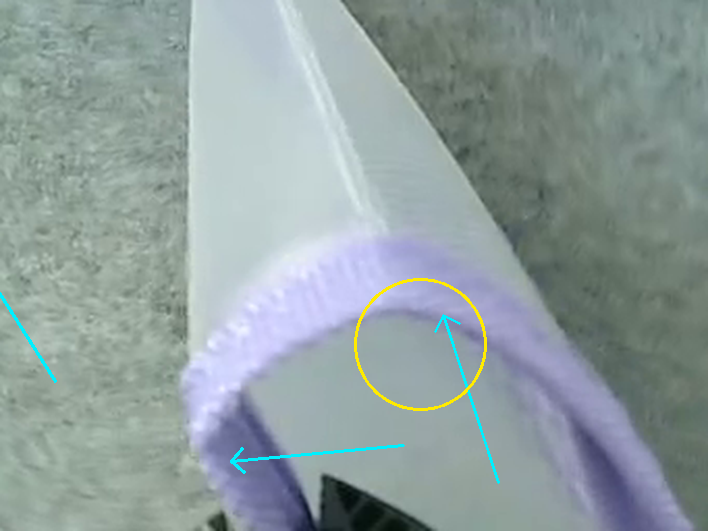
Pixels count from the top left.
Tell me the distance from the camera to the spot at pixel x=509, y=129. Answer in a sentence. Measured from the camera, the spot at pixel x=509, y=129 is 12.6 inches away.
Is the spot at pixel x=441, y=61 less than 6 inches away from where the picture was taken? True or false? false
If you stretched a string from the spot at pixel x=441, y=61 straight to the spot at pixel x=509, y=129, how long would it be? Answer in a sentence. A straight line from the spot at pixel x=441, y=61 to the spot at pixel x=509, y=129 would be 1.3 inches long.
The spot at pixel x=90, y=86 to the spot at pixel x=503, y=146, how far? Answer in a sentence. Taking depth into account, the spot at pixel x=90, y=86 and the spot at pixel x=503, y=146 are 5.4 inches apart.
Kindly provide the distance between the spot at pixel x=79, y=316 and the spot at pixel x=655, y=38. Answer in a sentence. Going straight from the spot at pixel x=79, y=316 to the spot at pixel x=655, y=38 covers 8.4 inches.
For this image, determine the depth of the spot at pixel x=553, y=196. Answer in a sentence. From where the picture was taken, the spot at pixel x=553, y=196 is about 12.5 inches away.
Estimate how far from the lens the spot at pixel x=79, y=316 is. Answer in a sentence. The spot at pixel x=79, y=316 lies at roughly 11.8 inches from the camera.
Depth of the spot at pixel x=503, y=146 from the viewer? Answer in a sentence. From the look of it, the spot at pixel x=503, y=146 is 12.5 inches from the camera.
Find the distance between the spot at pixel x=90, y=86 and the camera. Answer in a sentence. The distance between the lens and the spot at pixel x=90, y=86 is 12.3 inches.
